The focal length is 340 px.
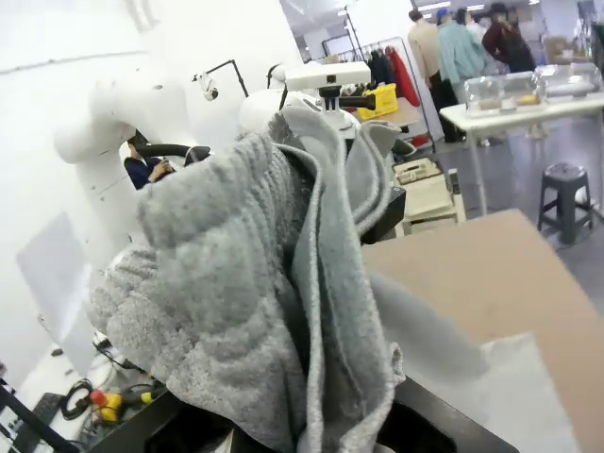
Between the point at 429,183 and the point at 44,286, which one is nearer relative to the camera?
the point at 44,286

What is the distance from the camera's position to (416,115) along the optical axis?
205.9cm

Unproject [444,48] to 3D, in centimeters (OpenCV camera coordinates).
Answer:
(153.3, -201.9, 305.2)

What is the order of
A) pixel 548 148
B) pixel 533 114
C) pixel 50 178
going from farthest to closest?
1. pixel 548 148
2. pixel 50 178
3. pixel 533 114

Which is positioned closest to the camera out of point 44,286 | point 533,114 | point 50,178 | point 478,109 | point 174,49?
point 44,286

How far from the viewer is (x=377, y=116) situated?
2375mm

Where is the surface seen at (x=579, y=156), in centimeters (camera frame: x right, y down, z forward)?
(273.0, -79.1, 248.5)

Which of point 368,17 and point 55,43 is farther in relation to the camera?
point 368,17

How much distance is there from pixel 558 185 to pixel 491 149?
2.022 metres

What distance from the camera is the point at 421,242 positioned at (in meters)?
0.761

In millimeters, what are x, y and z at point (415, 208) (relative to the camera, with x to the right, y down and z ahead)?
(637, -160, 1841)

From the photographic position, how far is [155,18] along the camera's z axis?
354.4 cm

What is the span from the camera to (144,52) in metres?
3.797

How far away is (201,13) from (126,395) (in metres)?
4.254

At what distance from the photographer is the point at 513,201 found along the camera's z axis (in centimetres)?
231.6

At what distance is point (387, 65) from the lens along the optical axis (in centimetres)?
360.9

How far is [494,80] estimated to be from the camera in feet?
4.806

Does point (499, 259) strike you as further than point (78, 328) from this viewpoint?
No

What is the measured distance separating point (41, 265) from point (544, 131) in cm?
468.2

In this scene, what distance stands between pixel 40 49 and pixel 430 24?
4.396 meters

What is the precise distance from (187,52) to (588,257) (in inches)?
180.15

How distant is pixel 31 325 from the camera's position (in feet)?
6.648

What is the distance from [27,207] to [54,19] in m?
2.158
